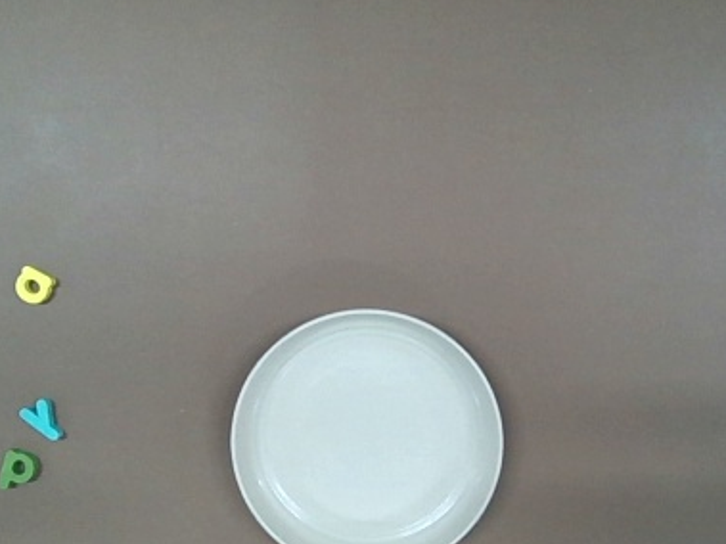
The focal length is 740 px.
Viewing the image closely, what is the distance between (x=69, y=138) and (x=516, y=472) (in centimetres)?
41.4

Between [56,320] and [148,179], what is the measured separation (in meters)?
0.129

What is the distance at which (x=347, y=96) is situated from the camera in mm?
547

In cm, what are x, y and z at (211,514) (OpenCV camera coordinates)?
(-11.7, 18.7, 56.1)

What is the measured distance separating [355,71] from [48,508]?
40.7 centimetres

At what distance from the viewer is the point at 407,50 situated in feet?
1.785

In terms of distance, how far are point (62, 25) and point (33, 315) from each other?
21.3cm

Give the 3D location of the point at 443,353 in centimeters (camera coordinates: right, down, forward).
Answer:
(5.8, 5.9, 53.3)

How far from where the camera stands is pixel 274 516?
543mm

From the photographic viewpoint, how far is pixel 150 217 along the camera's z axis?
0.558 meters

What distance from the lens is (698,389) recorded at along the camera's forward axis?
21.13 inches

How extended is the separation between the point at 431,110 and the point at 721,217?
0.223 m

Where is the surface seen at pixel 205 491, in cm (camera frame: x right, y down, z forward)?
(-12.1, 16.9, 56.1)

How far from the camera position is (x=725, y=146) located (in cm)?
53.2

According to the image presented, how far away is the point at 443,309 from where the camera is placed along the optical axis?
1.795 ft

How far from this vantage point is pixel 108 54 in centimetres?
55.7

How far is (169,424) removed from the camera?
561 mm

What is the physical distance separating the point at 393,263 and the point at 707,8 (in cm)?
28.5
